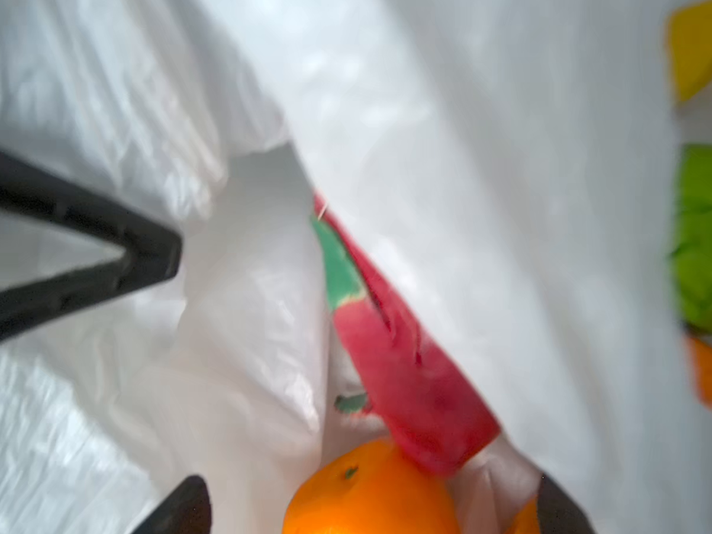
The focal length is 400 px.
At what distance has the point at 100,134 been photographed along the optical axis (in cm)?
9.0

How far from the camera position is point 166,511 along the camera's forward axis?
0.267ft

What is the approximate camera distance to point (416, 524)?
149 mm

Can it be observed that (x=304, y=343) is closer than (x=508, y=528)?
No

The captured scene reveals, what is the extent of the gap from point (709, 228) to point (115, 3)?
0.195 metres

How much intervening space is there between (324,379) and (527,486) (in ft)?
0.350

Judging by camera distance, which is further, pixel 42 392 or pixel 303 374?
pixel 303 374

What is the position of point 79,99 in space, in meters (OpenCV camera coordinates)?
(-0.059, -0.033, 0.085)

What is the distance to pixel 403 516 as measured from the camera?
0.491 feet

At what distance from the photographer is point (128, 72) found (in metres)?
0.082

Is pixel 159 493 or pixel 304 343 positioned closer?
pixel 159 493

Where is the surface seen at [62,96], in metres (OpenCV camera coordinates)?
(-0.062, -0.034, 0.085)

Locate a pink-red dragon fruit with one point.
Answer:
(405, 367)

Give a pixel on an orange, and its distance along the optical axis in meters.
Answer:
(369, 521), 0.149 meters

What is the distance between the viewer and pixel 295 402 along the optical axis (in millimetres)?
213

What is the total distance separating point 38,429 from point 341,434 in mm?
129

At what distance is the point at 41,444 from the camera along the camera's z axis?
128 mm

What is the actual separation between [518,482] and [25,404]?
0.636 feet

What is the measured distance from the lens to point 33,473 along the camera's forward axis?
0.127 meters
